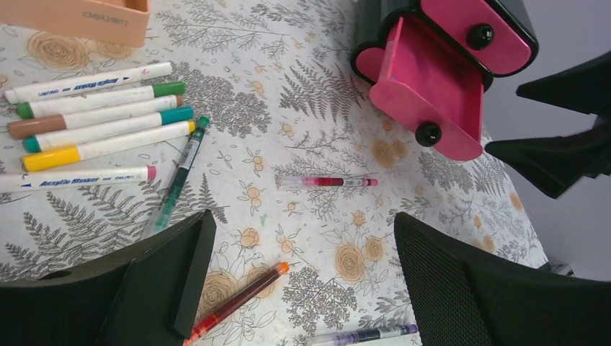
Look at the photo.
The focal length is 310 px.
Reading the picture like a line of English text, which of the pink-capped marker at [287, 183] or the yellow-capped marker at [45, 160] would you reach first?
Options: the pink-capped marker | the yellow-capped marker
=> the yellow-capped marker
For an arm entering from the right edge of the camera's view, which of the yellow-capped marker at [45, 160] or the pink-capped marker at [287, 183] is first in line?
Options: the pink-capped marker | the yellow-capped marker
=> the pink-capped marker
Would the pink-capped marker at [287, 183] need a longer hook than the yellow-capped marker at [45, 160] to pull it in to the camera?
Options: yes | no
=> yes
